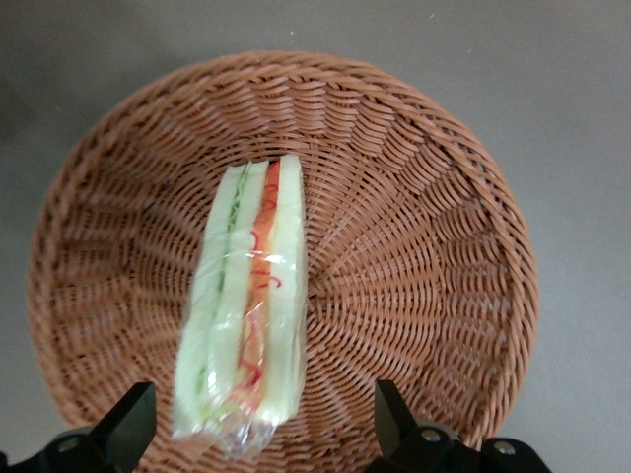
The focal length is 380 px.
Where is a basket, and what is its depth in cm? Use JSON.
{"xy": [414, 246], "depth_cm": 25.1}
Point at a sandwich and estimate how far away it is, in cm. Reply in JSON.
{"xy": [246, 305], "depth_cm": 16.9}
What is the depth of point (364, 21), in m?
0.247
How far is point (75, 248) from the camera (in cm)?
22.5
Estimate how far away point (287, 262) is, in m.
0.183
